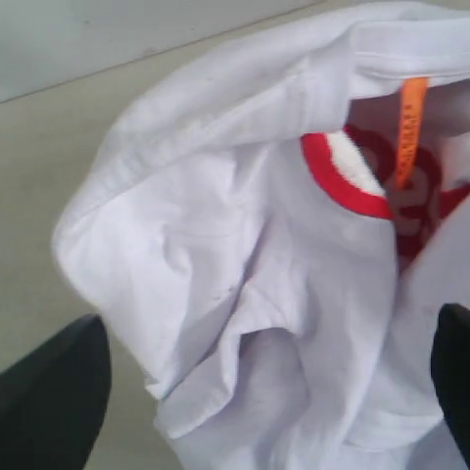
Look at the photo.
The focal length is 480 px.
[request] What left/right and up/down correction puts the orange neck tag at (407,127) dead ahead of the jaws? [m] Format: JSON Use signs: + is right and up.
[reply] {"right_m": 0.069, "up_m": 0.031}
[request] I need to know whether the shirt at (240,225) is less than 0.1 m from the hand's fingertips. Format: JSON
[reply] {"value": false}
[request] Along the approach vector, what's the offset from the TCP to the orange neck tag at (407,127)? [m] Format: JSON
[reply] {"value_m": 0.136}
